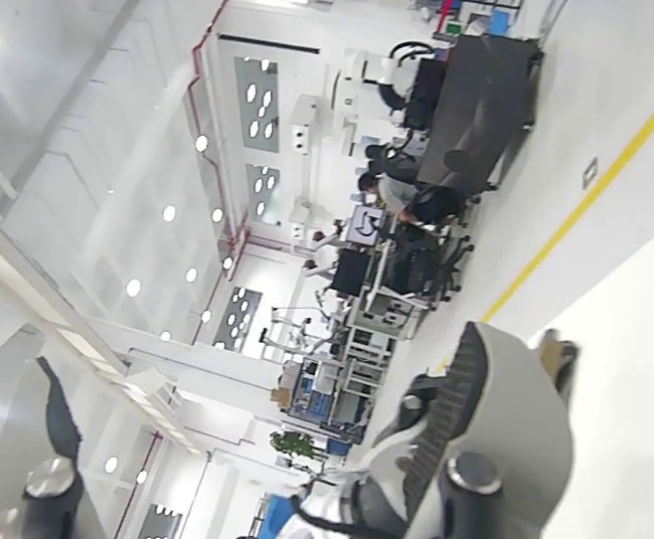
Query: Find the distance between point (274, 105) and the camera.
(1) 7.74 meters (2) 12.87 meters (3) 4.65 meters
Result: (1)
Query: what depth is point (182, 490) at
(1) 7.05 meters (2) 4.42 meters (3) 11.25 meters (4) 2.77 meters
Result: (1)
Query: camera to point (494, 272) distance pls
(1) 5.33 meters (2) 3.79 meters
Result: (2)
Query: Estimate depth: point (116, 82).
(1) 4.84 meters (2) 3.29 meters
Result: (1)
